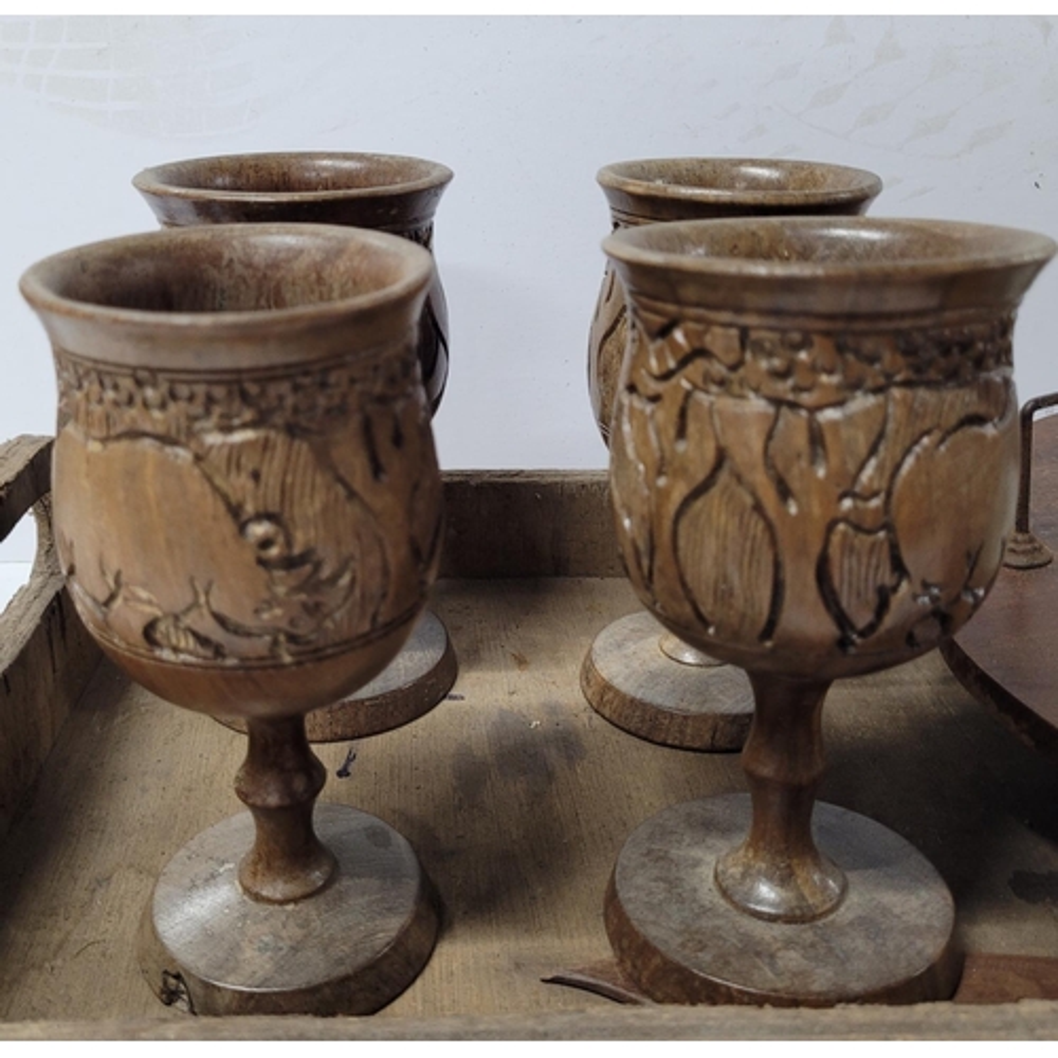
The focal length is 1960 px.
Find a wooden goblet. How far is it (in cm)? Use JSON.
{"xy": [257, 568], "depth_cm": 35.6}
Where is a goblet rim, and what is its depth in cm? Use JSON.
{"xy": [240, 316], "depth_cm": 33.9}
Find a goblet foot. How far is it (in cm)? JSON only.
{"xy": [779, 955], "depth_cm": 41.0}
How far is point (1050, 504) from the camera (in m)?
0.533
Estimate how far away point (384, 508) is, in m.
0.367
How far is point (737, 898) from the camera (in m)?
0.426
